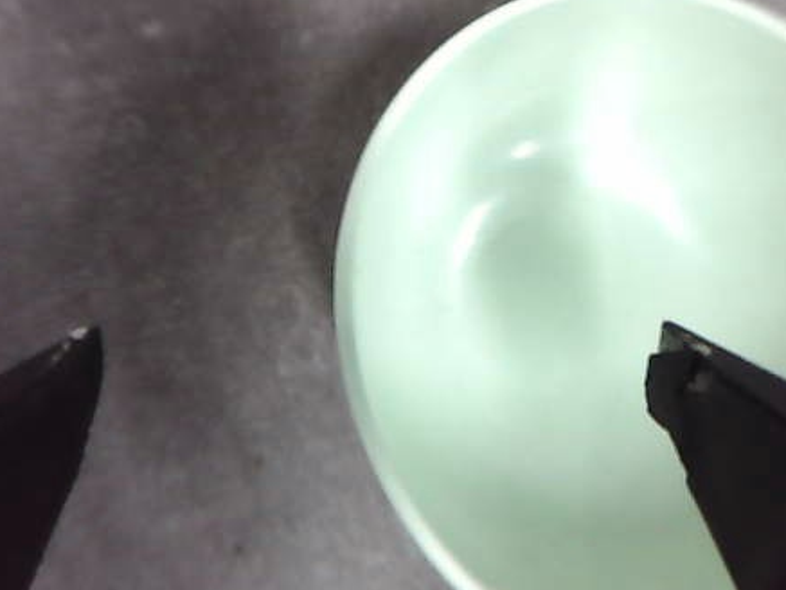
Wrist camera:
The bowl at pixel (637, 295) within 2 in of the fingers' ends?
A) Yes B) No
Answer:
B
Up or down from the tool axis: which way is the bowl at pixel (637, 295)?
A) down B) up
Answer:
A
